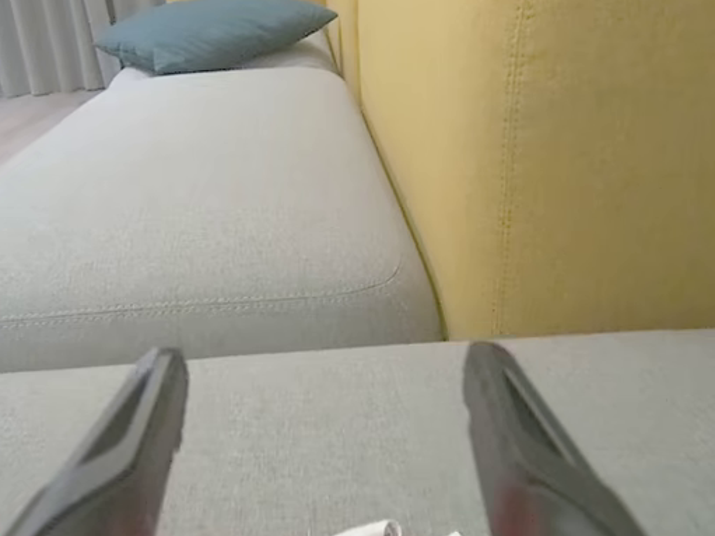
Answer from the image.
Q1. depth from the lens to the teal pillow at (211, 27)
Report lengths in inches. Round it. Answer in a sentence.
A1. The teal pillow at (211, 27) sits 63in from the camera.

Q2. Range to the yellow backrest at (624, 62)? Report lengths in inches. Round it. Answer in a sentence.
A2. In this image, the depth of the yellow backrest at (624, 62) is roughly 18in.

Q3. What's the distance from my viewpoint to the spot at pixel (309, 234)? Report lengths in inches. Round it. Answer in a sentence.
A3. The z-distance from the camera to the spot at pixel (309, 234) is 26in.

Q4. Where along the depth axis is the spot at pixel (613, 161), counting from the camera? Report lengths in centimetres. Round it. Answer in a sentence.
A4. The z-distance from the camera to the spot at pixel (613, 161) is 49cm.

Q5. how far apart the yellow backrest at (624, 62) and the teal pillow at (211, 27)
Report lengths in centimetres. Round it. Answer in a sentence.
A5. A string stretched from the yellow backrest at (624, 62) to the teal pillow at (211, 27) would measure 133cm.

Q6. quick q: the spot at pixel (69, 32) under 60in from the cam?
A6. no

